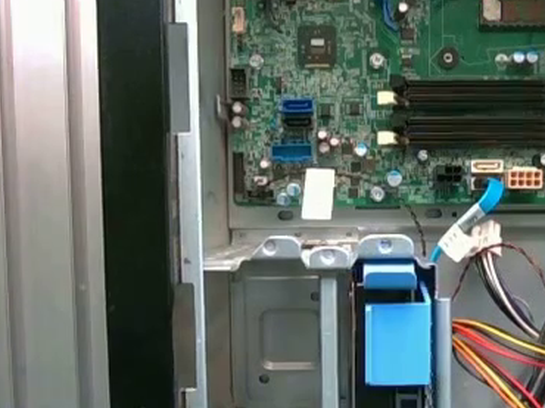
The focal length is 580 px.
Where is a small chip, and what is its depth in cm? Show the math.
Position in the image: (317, 41)
Edge pixels: (317, 25), (317, 68)
Size in the image = 68 − 25 = 43 px
True size ≈ 2.3 cm
Depth = focal length × true size ÷ size in the image = 580 × 2.3 ÷ 43 = 31.0 cm
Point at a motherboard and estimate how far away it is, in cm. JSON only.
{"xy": [441, 36], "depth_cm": 31.8}
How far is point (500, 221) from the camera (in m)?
0.334
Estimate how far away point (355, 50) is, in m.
0.318
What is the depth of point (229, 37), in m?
0.316
